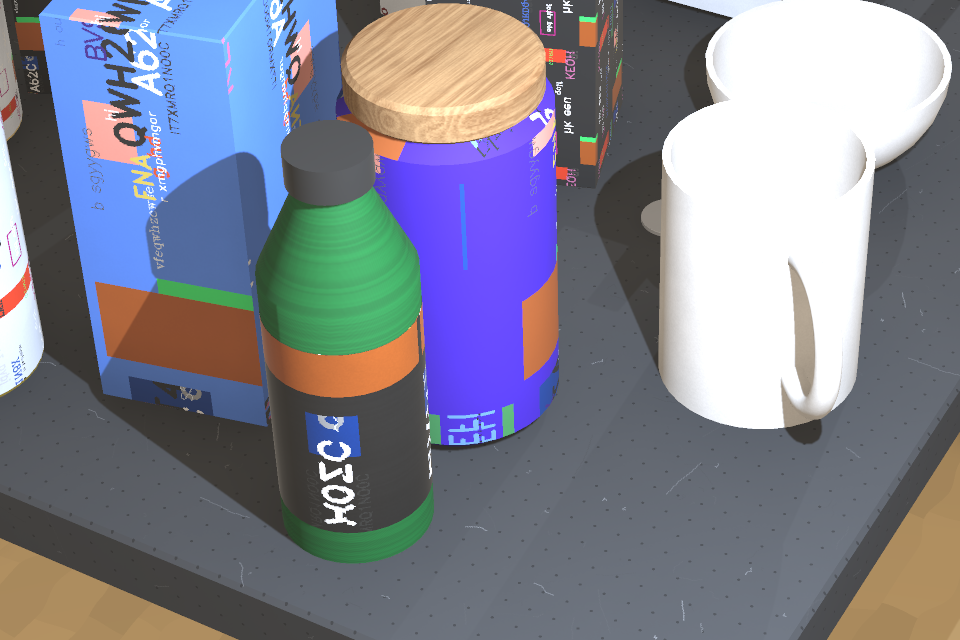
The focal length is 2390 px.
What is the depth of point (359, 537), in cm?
84.1
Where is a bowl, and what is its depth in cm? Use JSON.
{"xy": [837, 65], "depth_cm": 106.2}
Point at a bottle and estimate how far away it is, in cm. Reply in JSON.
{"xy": [344, 354], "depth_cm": 78.9}
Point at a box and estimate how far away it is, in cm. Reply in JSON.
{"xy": [183, 179], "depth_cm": 84.4}
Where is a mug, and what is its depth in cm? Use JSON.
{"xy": [763, 265], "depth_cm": 85.0}
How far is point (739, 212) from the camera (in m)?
0.840
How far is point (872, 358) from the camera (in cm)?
92.9
